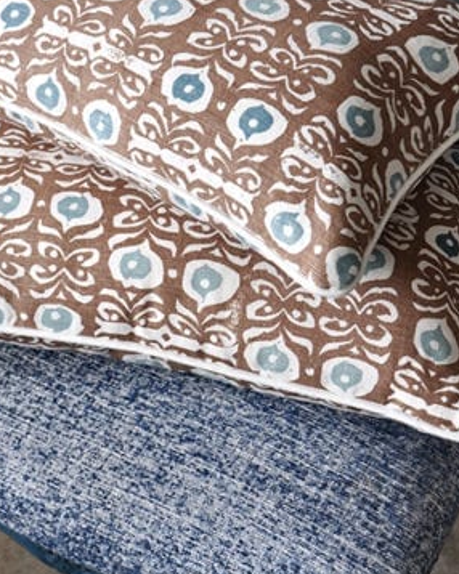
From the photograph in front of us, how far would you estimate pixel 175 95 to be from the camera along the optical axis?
84cm

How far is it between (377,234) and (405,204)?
93 mm

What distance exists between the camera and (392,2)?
0.91 m

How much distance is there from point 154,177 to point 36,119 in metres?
0.11

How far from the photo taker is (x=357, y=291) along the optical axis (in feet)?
2.81

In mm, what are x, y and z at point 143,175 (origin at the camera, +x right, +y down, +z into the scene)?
(-59, -77, 856)

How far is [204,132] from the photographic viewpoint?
83 cm

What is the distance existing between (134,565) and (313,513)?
0.13m

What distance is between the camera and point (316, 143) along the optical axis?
0.81 m

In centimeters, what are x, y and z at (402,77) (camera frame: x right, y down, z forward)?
(12, -14, 86)

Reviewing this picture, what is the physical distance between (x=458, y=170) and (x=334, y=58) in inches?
6.2

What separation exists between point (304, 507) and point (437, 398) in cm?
12

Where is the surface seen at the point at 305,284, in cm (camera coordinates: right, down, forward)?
(5, 0, 80)

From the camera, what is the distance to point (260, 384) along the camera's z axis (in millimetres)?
869

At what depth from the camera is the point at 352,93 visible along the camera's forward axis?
827mm

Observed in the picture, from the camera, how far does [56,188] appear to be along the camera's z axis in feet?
2.95

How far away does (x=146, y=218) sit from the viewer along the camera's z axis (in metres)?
0.88

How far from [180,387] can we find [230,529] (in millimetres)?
116
